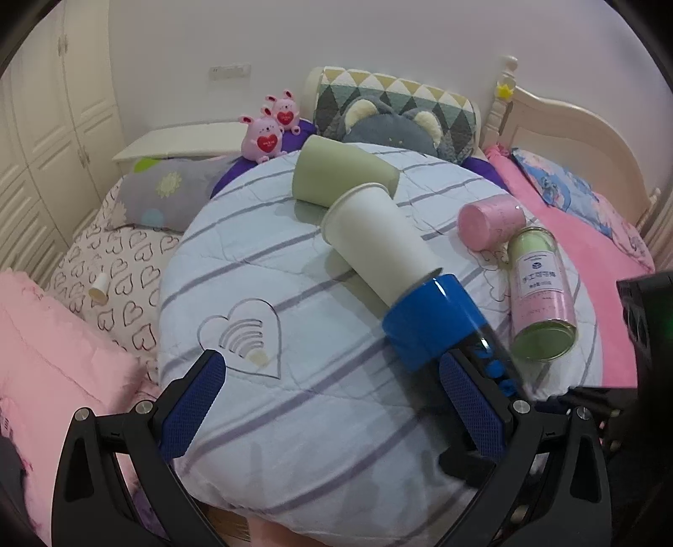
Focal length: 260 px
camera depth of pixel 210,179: 80.2 cm
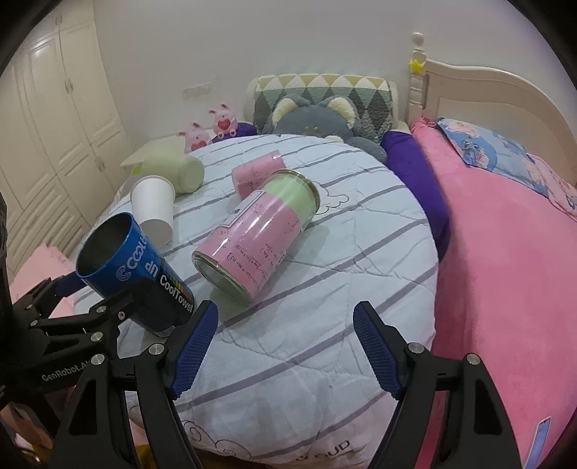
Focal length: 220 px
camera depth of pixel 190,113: 122.8 cm
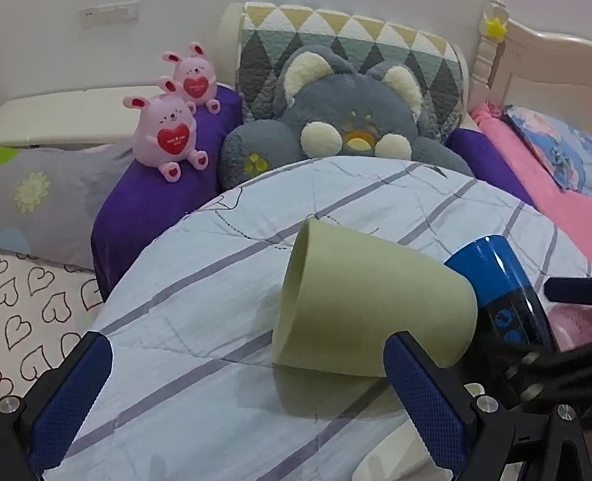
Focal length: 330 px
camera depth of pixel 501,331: 15.8 cm
